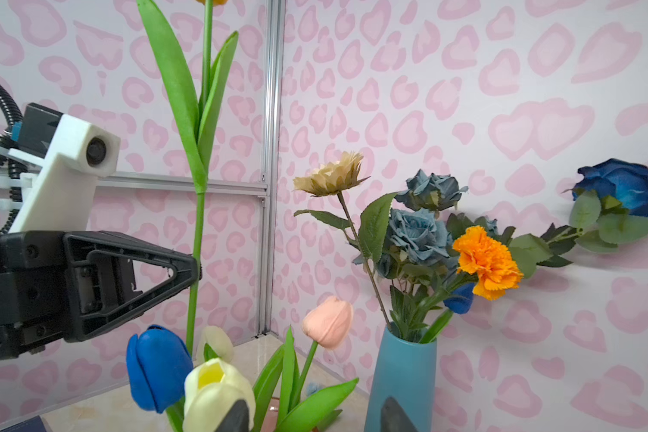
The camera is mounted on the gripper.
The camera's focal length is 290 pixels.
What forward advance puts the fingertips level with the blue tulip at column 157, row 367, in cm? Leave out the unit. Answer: 5.3
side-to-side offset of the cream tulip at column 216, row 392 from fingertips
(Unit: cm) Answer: left 4.1
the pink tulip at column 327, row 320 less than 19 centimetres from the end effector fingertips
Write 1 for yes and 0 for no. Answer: 1
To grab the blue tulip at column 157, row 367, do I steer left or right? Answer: left
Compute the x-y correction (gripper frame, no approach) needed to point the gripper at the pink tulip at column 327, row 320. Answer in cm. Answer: right 1.4, down 6.9
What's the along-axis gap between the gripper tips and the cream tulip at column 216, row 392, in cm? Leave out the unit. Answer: 2.4
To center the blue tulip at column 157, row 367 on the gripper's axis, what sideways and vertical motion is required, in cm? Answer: left 8.3, down 3.7
